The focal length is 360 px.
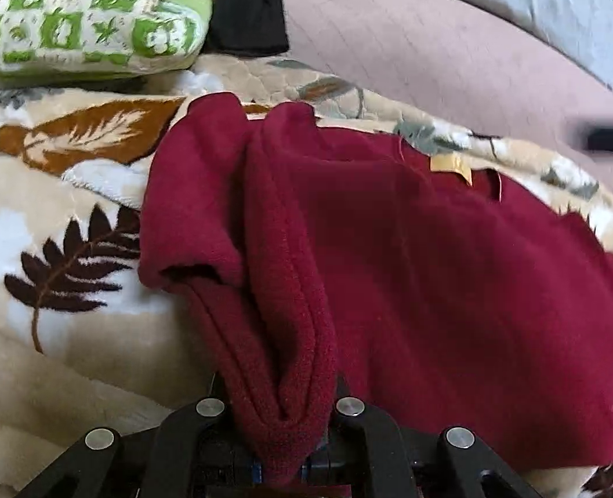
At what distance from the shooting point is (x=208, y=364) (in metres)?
0.144

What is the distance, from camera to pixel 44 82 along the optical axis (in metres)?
0.253

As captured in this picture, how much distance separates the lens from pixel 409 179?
228 millimetres

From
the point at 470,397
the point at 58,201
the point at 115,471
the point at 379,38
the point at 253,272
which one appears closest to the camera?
the point at 115,471

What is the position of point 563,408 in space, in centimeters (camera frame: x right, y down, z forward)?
(13.5, 8.0, 13.5)

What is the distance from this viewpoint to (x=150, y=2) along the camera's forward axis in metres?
0.235

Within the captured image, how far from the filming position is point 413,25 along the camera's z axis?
1.172ft

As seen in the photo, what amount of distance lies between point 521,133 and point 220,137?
0.402 meters

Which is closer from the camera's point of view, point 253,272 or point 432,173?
point 253,272

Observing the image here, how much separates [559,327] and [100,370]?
0.243m

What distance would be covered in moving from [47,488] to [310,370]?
68 millimetres

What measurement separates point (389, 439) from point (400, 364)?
0.281 feet

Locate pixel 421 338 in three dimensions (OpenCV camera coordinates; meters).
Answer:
(0.056, 0.043, 0.164)

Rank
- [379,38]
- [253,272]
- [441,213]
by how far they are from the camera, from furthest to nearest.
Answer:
[379,38] → [441,213] → [253,272]

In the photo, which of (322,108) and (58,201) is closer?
(58,201)

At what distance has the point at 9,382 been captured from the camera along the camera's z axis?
94mm

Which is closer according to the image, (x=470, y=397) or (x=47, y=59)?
(x=470, y=397)

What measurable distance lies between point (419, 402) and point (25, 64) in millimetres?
403

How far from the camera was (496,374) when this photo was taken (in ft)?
0.502

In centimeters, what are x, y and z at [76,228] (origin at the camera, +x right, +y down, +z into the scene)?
(-13.0, -1.2, 17.3)

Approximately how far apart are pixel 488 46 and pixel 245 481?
1.646 feet

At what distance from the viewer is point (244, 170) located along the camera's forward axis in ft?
0.517

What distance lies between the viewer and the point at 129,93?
0.311 metres
